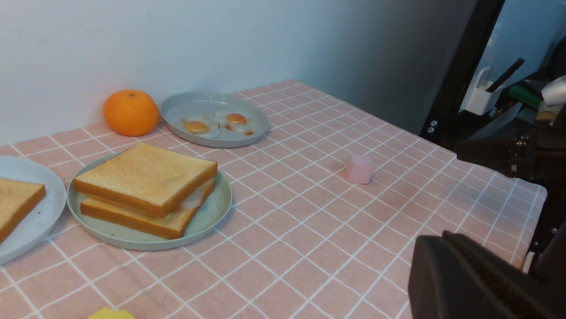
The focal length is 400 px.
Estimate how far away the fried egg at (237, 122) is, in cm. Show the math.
Actual span ≈ 7.5 cm
Opposite edges: (215, 117), (254, 127)
Span in the image = sqrt((254 - 215)^2 + (127 - 117)^2) = 40 px
Distance = focal length * actual span / span in the image = 400 * 7.5 / 40 = 75.0 cm
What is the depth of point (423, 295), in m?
0.102
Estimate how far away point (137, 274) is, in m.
0.401
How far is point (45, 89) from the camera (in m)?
0.544
